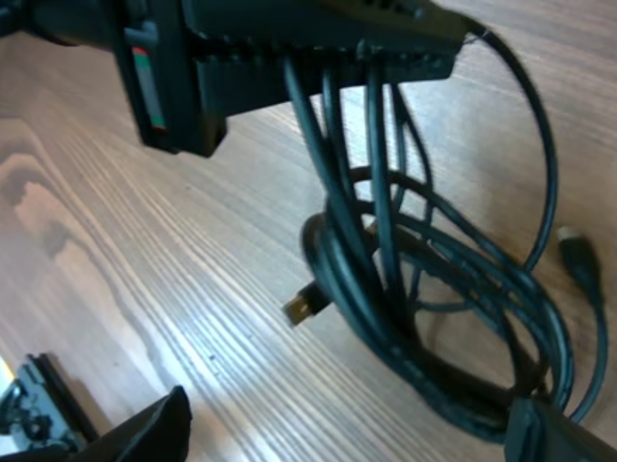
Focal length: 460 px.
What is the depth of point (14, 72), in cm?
64.3
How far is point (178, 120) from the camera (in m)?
0.149
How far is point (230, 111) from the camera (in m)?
0.146
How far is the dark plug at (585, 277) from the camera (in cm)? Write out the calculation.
Physical span ≈ 5.1 cm
Opposite edges: (569, 227), (595, 305)
Apparent span = sqrt((595 - 569)^2 + (305 - 227)^2) = 82 px
Depth = focal length * physical span / apparent span = 460 * 5.1 / 82 = 28.6 cm
